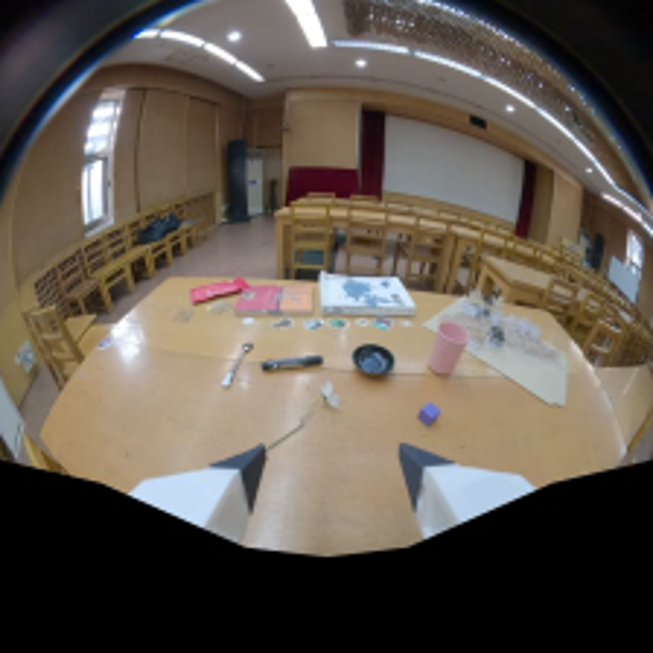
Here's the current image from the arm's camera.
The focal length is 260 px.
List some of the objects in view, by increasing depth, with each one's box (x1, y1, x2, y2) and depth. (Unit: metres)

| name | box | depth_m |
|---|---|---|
| purple cube | [420, 402, 440, 426] | 0.423 |
| pink cup | [429, 324, 469, 376] | 0.487 |
| black bowl | [353, 344, 394, 376] | 0.573 |
| red book | [233, 286, 283, 315] | 0.775 |
| red book | [189, 277, 251, 303] | 0.813 |
| wooden chair | [344, 207, 388, 277] | 2.183 |
| wooden chair | [292, 204, 332, 280] | 2.289 |
| wooden chair | [394, 216, 449, 292] | 2.419 |

